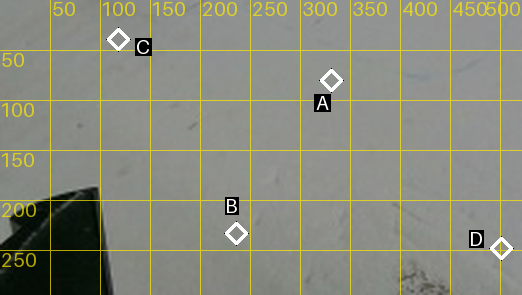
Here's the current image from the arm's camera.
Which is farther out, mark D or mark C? mark C
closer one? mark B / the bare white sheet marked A mark B
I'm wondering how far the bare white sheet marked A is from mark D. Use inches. around 3.9 in
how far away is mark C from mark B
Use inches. around 4.8 in
